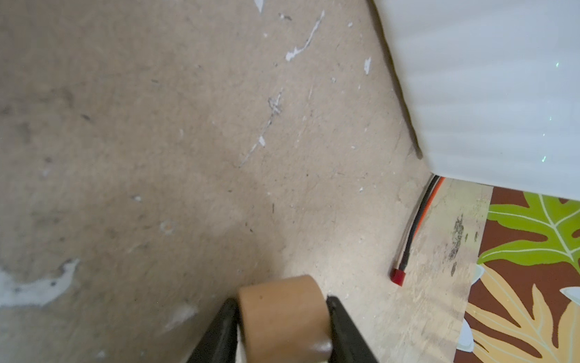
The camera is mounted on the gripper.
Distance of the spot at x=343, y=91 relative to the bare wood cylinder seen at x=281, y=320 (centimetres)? Close to 10.1 cm.
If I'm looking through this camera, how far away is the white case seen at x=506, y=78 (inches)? The depth is 4.1 in.
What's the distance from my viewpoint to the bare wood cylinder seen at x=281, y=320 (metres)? Its depth is about 0.078 m.
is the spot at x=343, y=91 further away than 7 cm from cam yes
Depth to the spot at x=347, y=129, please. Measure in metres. Depth: 0.128 m.
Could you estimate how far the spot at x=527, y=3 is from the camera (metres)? Looks like 0.084 m.
